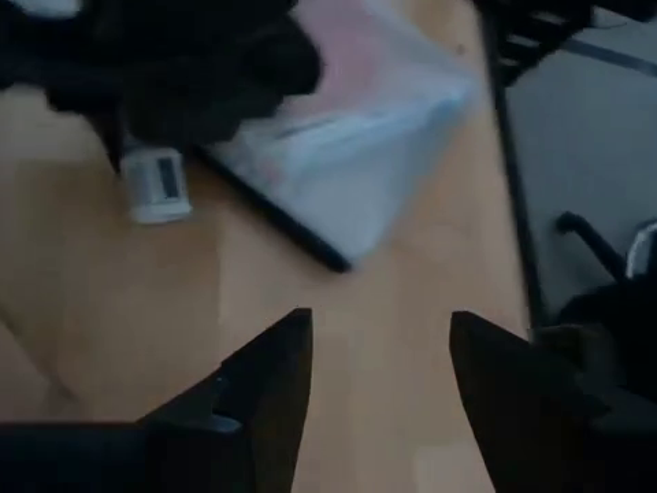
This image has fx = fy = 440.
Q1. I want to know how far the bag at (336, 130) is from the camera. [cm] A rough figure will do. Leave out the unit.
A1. 35

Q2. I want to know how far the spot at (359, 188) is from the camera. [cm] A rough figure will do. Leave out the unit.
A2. 34

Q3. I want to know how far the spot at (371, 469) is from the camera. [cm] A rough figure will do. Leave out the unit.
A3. 29

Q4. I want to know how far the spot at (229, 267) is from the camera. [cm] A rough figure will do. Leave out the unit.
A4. 29

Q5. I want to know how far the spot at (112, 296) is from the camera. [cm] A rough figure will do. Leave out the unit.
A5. 27

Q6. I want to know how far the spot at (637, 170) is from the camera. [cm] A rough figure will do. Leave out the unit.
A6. 161

